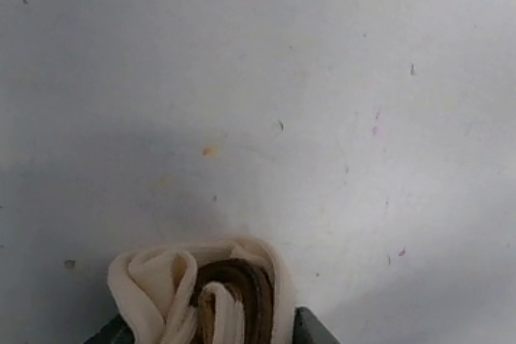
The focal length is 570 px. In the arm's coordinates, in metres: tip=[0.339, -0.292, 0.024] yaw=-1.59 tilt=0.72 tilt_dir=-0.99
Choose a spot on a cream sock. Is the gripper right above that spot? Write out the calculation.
Cream sock: pixel (182, 304)
Spot straight below the gripper: (194, 291)
Error right in the image ≈ -0.015 m
Error up in the image ≈ 0.013 m, after correcting for the viewing angle (in raw pixels, the point is below the landing spot)
Image right, in the arm's axes = (cos(yaw), sin(yaw)) = (cos(-1.59), sin(-1.59)) = (-0.019, -1.000)
Image up, in the arm's axes = (-sin(yaw), cos(yaw)) = (1.000, -0.019)
Move = error right × image right + error up × image up = -0.015 × (-0.019, -1.000) + 0.013 × (1.000, -0.019) = (0.013, 0.015) m
Target = tip + move = (0.339, -0.292) + (0.013, 0.015) = (0.352, -0.277) m
Length of the move = √(0.013² + 0.015²) = 0.01985 m
Lined up (within 0.02 m)? 0.01985 < 0.02, so yes
